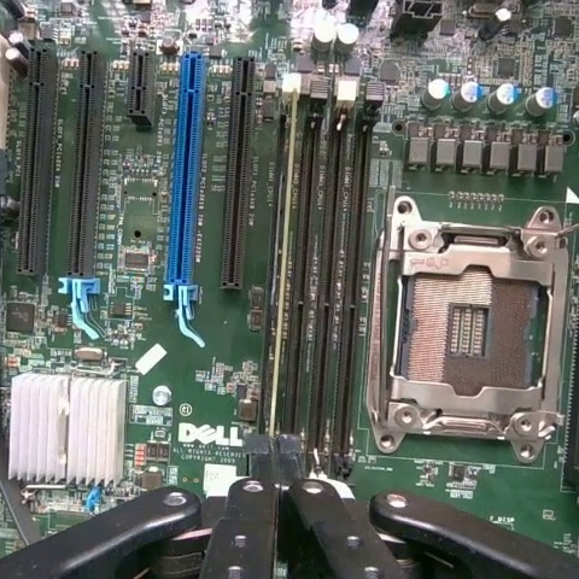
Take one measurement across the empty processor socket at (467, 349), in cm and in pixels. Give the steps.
Physical span: about 8.4 cm
Edges: (461, 437), (476, 226)
Apparent span = sqrt((476 - 461)^2 + (437 - 226)^2) = 212 px
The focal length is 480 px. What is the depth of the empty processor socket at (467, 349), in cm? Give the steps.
Distance from the camera = focal length * physical span / apparent span = 480 * 8.4 / 212 = 19.0 cm
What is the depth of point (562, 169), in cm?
18.8
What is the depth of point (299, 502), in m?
0.102
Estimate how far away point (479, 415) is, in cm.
18.7
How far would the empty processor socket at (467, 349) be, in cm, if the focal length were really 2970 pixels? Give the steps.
Distance from the camera = focal length * physical span / apparent span = 2970 * 8.4 / 212 = 117.7 cm
